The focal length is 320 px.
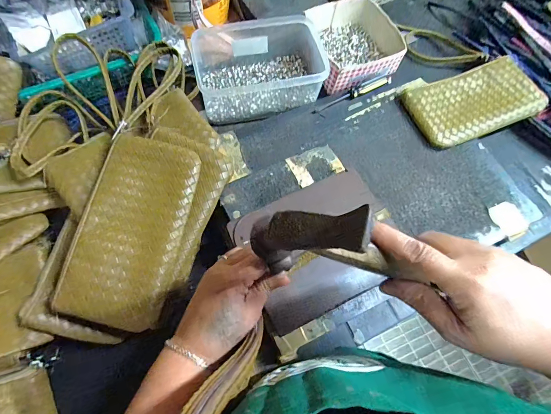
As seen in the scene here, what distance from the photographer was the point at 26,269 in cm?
34.7

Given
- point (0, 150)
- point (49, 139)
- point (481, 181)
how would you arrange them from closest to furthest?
point (0, 150) → point (49, 139) → point (481, 181)

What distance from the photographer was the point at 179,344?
0.26 meters

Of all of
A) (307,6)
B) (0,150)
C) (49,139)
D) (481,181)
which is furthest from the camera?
(307,6)

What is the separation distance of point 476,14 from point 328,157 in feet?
1.49

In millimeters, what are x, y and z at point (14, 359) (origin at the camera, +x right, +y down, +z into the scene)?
(-269, 157, 309)

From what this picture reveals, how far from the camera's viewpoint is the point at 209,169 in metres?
0.39

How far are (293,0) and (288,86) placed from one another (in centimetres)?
19.6

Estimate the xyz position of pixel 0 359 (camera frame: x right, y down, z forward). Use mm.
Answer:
(-279, 154, 303)

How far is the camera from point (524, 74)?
0.56 m

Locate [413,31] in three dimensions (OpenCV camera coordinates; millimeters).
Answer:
(251, -322, 615)

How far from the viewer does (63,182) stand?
36.7 cm

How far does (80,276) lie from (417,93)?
20.59 inches

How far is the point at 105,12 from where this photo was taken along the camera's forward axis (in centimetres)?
49.8

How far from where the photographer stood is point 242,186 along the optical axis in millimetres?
405

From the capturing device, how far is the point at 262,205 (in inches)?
15.52

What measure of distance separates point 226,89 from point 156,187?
241mm

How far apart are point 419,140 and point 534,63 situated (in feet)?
0.86

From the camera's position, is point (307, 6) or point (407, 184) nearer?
point (407, 184)

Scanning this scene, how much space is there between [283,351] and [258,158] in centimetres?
25.7

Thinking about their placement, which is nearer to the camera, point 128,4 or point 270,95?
point 128,4

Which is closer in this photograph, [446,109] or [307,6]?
[446,109]

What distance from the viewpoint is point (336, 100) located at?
0.53 meters
